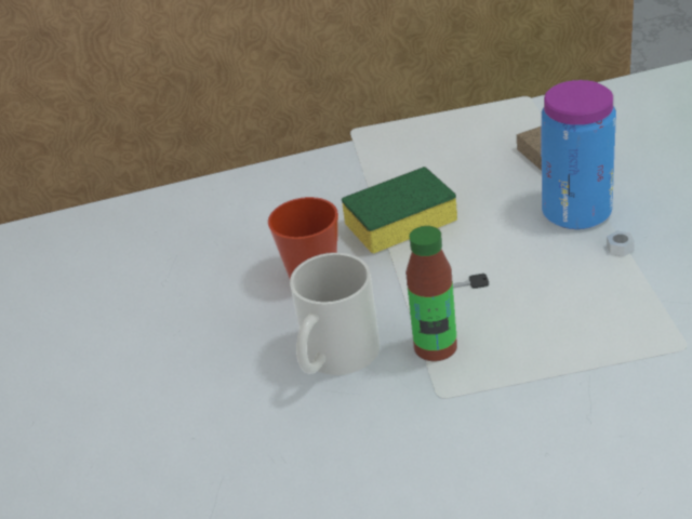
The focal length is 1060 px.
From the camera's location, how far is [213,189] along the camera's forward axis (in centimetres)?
133.2

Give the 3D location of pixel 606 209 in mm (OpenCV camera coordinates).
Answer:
(286, -55, 1164)

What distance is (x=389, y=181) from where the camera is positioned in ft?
4.034

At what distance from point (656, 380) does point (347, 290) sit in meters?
0.310

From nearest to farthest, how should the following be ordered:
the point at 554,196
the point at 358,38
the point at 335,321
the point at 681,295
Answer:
the point at 335,321 → the point at 681,295 → the point at 554,196 → the point at 358,38

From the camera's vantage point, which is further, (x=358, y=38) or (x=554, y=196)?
(x=358, y=38)

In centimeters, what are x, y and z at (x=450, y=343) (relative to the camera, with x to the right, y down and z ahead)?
(10.2, 8.2, 102.9)

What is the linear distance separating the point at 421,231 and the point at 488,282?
0.171 meters

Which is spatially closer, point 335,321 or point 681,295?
point 335,321

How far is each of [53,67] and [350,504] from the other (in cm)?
86.0

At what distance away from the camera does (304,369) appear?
99.7cm

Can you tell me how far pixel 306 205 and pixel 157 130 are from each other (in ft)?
1.672

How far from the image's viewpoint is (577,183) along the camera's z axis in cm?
113.1

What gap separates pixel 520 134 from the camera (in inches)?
51.22

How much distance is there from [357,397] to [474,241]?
0.861ft

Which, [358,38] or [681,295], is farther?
[358,38]

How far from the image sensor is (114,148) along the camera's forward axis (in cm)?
158.5

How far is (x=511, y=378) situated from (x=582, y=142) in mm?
268

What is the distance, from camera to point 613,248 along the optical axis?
1.127m

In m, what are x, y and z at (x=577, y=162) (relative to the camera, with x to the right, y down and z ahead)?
(0.244, -0.102, 1.115)

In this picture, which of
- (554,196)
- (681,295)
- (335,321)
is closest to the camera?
(335,321)

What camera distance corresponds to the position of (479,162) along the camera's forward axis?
4.283ft

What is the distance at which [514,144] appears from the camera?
1329 millimetres
